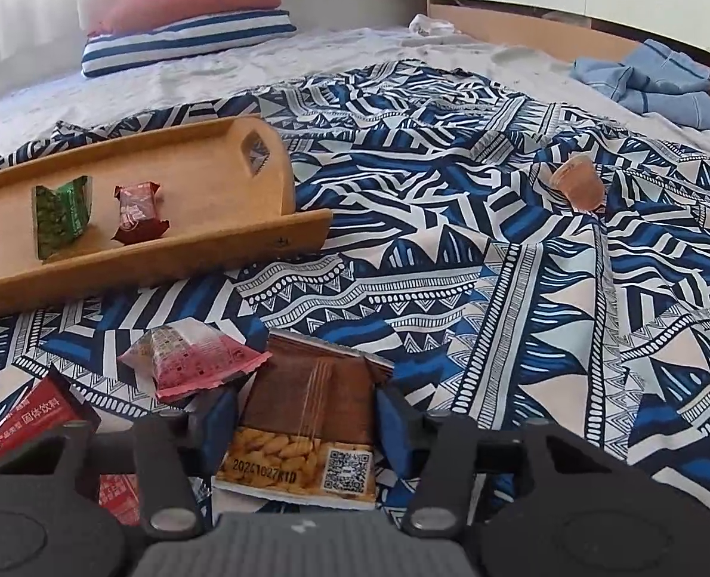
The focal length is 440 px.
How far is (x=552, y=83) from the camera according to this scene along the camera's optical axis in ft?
2.207

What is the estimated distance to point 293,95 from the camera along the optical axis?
532 millimetres

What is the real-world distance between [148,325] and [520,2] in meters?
1.308

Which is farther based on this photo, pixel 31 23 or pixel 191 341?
pixel 31 23

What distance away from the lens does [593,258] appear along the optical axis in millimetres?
231

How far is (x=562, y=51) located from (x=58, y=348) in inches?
49.58

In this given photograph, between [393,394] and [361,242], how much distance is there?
154 mm

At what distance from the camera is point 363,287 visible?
234mm

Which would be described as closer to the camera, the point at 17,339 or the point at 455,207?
the point at 17,339

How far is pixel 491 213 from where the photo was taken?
0.296m

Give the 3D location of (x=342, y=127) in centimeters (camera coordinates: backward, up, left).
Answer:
(-44.1, 16.6, 1.0)

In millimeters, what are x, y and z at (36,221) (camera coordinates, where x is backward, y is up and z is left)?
(-236, 44, 208)

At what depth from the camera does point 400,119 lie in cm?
45.6

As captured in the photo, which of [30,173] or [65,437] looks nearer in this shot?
[65,437]

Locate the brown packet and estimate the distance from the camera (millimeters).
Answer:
(311, 430), 132 millimeters

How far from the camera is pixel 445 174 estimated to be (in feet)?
1.145

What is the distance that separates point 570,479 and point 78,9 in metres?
1.795

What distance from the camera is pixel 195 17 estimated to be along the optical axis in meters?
1.087
